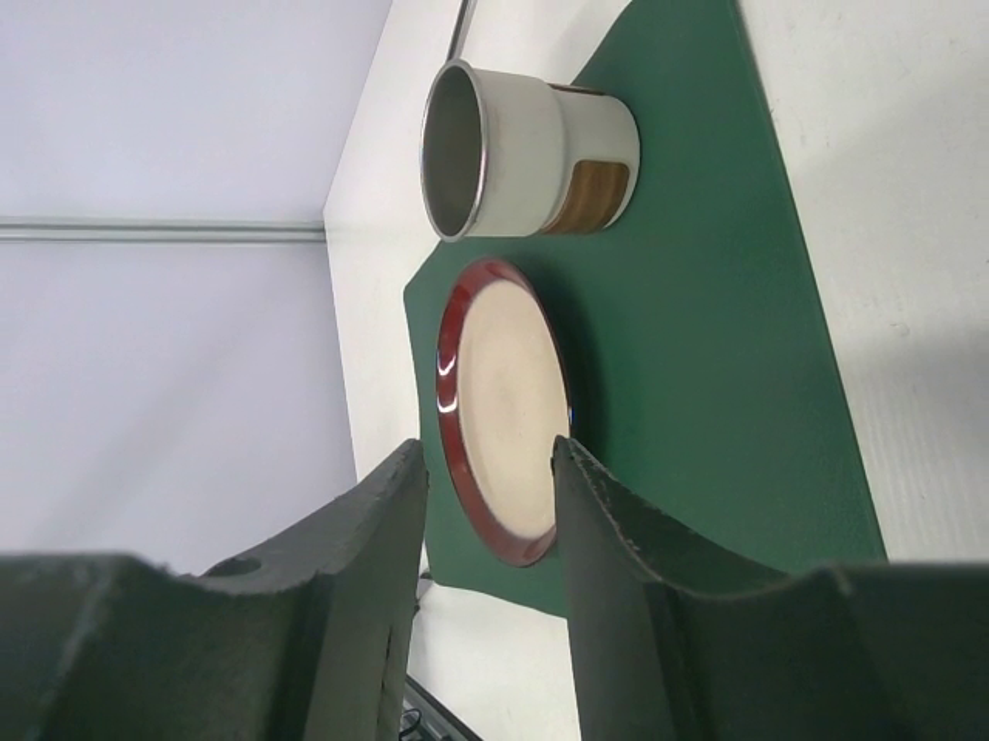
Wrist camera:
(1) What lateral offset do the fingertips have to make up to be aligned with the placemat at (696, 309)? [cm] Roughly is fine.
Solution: right 9 cm
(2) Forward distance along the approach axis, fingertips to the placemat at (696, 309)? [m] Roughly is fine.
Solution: about 0.10 m
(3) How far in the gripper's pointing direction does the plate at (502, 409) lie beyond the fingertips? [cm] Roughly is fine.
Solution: about 16 cm
